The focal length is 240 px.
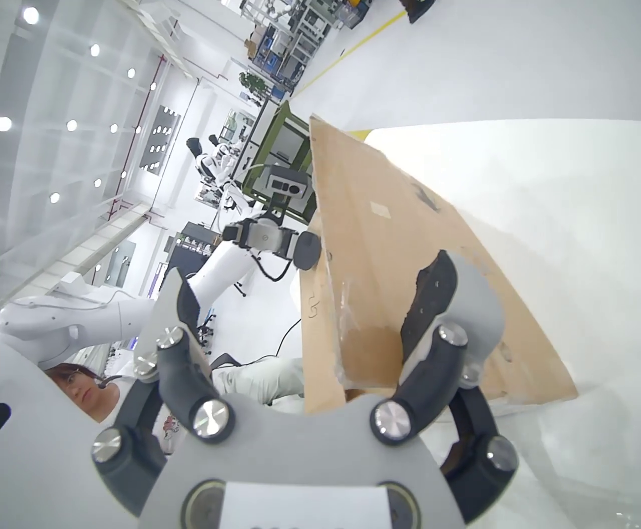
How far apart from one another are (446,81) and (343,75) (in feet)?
7.426

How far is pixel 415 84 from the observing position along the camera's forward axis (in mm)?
1780

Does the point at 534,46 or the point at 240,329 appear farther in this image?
the point at 240,329

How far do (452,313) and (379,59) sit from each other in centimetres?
333.2

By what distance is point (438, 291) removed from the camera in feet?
0.285

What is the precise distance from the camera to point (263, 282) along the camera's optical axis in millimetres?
3087

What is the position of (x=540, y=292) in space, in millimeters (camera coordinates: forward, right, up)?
(253, 263, -39)

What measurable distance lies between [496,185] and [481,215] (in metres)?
0.049

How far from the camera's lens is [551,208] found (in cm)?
26.7

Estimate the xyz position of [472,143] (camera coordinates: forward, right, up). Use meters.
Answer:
(0.387, 0.279, 0.197)

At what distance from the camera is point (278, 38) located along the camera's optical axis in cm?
471.5

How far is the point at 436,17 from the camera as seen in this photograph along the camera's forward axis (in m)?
1.817

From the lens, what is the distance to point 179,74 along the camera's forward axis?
5724 millimetres

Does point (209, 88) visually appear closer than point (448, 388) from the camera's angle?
No

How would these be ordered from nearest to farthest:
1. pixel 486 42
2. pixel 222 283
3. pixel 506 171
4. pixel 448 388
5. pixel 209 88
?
pixel 448 388, pixel 506 171, pixel 222 283, pixel 486 42, pixel 209 88

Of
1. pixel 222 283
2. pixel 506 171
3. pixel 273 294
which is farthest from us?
pixel 273 294

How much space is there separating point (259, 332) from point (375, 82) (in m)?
2.916

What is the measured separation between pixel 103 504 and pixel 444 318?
490mm

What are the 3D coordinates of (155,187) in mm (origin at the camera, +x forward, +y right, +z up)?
(6297, -4121, 1906)

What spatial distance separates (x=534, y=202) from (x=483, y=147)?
0.454ft

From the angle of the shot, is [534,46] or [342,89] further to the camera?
[342,89]

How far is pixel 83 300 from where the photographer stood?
19.04 inches

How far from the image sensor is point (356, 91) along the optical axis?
2.696 m
